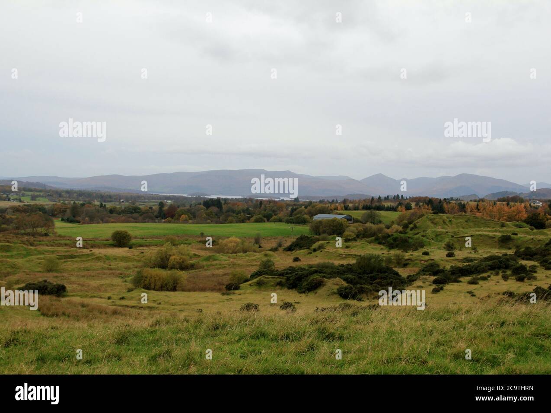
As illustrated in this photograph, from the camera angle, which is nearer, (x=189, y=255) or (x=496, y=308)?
(x=496, y=308)

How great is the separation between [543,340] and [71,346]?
9670mm

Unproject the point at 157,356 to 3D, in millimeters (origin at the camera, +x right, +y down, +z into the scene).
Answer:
(-2194, 2804, 6359)

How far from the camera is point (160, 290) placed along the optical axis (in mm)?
35989

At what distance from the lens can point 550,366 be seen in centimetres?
540

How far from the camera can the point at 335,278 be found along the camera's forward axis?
98.0 feet

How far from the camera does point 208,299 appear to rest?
28.7 m

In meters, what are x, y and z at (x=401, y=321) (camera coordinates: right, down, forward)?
(3.20, 2.93, 8.70)

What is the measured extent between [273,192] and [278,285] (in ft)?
35.9

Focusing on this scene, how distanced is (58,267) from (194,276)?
70.1 ft

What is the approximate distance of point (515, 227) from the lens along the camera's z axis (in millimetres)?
67468

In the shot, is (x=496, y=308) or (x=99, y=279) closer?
(x=496, y=308)

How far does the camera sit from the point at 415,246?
184ft

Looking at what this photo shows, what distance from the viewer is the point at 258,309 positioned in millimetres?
16246

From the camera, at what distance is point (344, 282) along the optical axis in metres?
29.3

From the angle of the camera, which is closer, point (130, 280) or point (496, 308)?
point (496, 308)

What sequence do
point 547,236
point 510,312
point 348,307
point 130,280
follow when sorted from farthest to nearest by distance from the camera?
point 547,236, point 130,280, point 348,307, point 510,312

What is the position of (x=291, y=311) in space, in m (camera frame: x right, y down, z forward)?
(0.58, 3.83, 12.42)

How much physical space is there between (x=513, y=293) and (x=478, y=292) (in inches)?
121

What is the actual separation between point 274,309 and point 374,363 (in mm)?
11870

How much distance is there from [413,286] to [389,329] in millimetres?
23112

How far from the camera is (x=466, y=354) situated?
603cm
